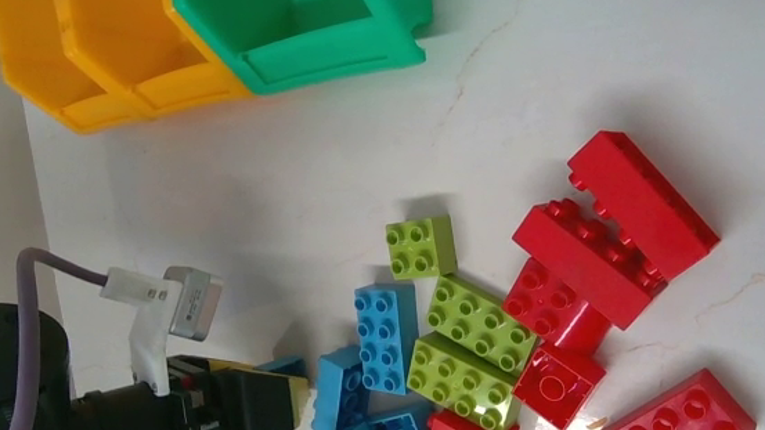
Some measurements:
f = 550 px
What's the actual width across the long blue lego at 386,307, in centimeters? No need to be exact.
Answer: ~3 cm
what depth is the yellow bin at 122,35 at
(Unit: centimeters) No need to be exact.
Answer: ~37 cm
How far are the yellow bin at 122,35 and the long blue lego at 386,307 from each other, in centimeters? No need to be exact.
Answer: ~27 cm
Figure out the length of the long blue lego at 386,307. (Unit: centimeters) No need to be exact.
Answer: ~6 cm
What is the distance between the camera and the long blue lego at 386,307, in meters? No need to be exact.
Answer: ~0.31 m
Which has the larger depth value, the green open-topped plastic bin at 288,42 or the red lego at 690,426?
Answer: The green open-topped plastic bin
